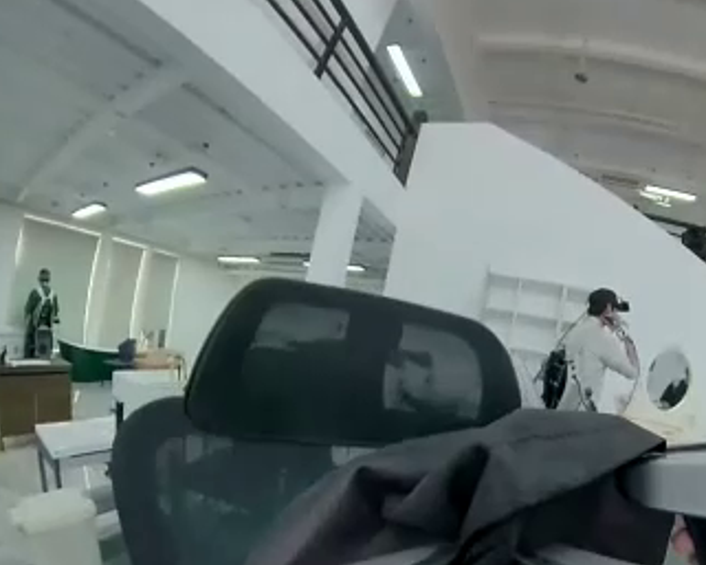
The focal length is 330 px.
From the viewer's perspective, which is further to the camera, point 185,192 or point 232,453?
point 185,192

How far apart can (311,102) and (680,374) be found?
358.4cm

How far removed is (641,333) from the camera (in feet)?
6.932

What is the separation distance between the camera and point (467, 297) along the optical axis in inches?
116.88

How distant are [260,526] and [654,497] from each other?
37.1 centimetres

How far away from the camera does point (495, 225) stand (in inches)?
119.30

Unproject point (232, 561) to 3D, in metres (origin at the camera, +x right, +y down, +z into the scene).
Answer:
(-0.154, 0.277, 0.288)

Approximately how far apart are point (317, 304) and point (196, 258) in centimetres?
692.8

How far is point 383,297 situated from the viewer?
0.411 metres

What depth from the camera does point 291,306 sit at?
0.366 meters

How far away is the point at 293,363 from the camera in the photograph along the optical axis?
1.146 ft

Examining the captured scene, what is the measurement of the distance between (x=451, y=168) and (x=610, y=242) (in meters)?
1.760

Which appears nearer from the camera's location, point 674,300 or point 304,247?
point 674,300

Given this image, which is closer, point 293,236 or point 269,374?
point 269,374

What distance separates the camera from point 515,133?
6560mm

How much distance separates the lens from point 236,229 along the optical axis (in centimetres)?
555.2

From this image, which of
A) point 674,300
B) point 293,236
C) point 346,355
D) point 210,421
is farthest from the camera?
point 293,236

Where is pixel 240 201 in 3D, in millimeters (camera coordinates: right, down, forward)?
(-1365, -999, 4344)

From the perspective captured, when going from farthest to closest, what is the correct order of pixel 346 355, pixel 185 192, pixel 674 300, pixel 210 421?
pixel 185 192, pixel 674 300, pixel 346 355, pixel 210 421

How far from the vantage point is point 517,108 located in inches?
234.02

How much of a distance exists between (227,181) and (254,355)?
392.4 centimetres

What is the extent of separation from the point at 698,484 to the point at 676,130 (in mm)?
7614

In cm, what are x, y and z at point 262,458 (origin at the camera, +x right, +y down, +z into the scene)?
(-10.6, 17.8, 33.5)
